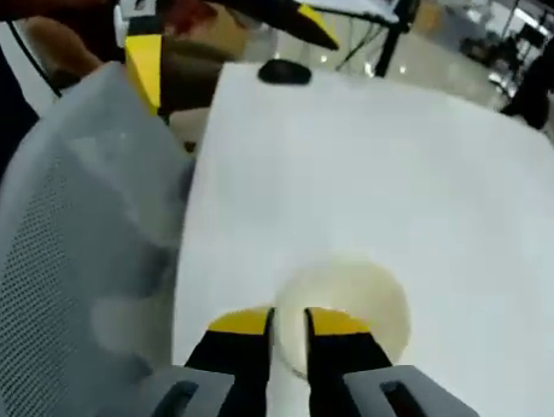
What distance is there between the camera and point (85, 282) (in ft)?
0.554

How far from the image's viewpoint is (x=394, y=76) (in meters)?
2.411

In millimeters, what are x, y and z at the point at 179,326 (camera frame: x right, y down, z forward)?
(-91, 110, 207)

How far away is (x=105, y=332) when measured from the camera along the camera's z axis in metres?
0.176

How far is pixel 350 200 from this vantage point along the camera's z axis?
301mm

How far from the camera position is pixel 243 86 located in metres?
0.416

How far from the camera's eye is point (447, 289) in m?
0.244

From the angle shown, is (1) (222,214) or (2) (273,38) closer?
(1) (222,214)

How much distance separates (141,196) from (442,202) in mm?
386

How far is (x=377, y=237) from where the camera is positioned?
27.7 centimetres

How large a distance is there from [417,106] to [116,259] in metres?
0.567

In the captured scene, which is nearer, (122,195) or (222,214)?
(122,195)

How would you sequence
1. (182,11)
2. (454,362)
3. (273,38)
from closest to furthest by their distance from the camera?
(182,11)
(454,362)
(273,38)

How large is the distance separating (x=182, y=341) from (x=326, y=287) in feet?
0.484

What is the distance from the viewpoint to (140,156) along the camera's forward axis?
239 millimetres

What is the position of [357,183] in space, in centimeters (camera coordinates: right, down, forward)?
(10.4, -3.2, 31.7)

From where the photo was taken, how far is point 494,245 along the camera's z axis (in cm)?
28.0

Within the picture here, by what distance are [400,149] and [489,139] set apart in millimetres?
322

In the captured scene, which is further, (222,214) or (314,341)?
(222,214)

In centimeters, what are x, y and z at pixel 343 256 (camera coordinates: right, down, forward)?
(7.0, 5.1, 26.1)

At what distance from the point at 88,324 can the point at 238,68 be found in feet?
1.603

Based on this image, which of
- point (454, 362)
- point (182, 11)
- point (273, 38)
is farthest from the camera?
point (273, 38)

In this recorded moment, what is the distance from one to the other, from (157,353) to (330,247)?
21.9cm
